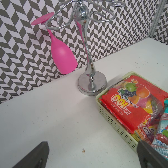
1. Relative to where the hand is now, is the pale-green basket located at x=113, y=116 left or right?
right
2. How far to the left or right of where the gripper is pointing is the red bag located at x=134, y=104, in mm? Number only. Positive means right.
+135
3. The orange bag located at x=147, y=131, relative to the gripper: left side or right side?
right
4. Current distance from fingertips to the chrome stand located at x=92, y=82, in mm? Number only.
374
5. Tell me whether the jaws would still fall short of the red bag located at x=134, y=104 once pushed 200 millimetres along their axis. Return a boolean.
False
